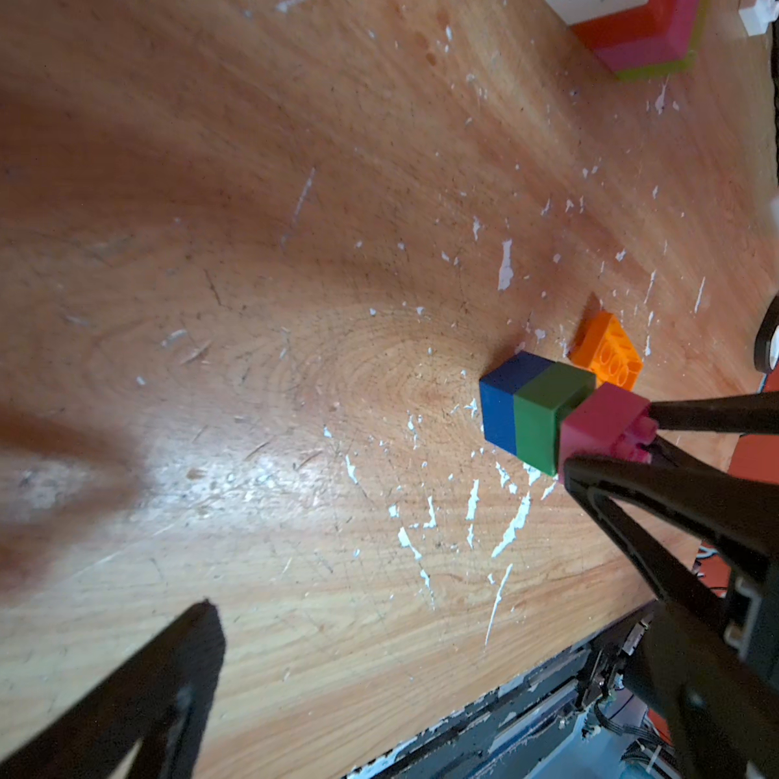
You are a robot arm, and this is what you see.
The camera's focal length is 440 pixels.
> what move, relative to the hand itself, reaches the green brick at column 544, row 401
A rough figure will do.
4 cm right, 0 cm up and 8 cm forward.
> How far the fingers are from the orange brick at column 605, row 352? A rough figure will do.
18 cm.
